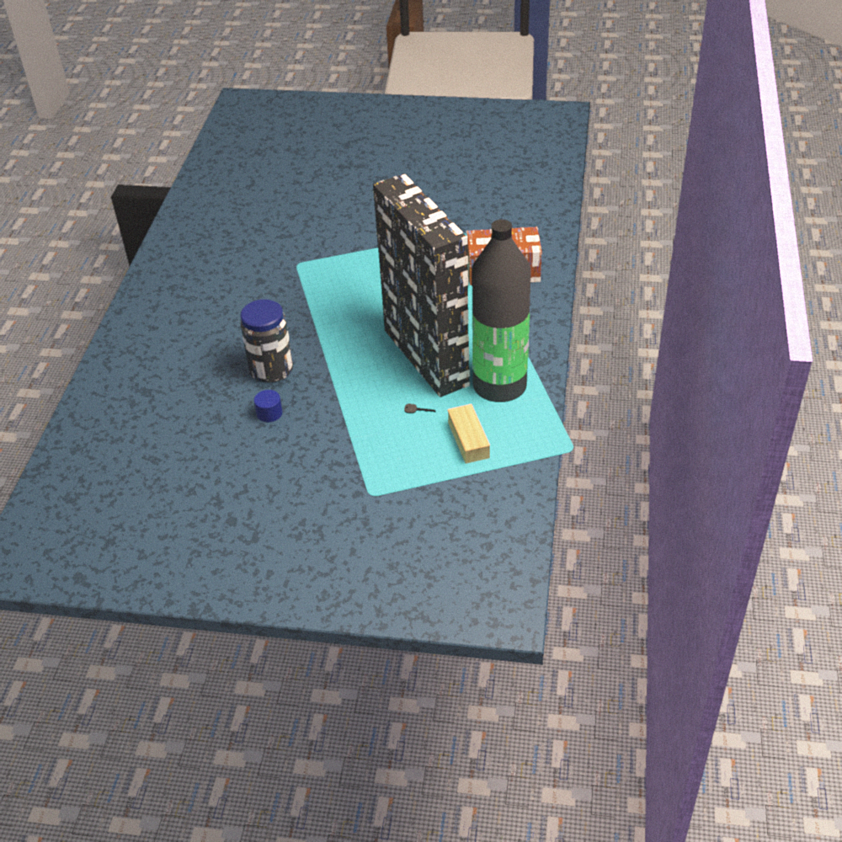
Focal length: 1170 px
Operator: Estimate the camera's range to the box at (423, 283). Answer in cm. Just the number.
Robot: 175
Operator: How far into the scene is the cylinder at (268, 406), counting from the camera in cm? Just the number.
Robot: 183
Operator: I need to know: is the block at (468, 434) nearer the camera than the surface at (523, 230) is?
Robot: yep
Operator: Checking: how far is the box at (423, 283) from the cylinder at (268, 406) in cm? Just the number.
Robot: 31
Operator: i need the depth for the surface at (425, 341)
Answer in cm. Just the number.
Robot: 184
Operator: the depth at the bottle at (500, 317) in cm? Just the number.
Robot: 174
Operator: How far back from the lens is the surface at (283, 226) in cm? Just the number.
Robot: 223
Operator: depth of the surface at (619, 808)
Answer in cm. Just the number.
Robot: 235
